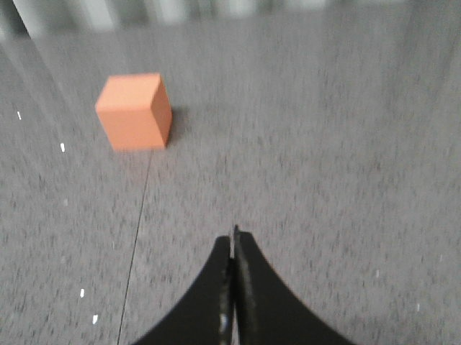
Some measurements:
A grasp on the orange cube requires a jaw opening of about three inches.
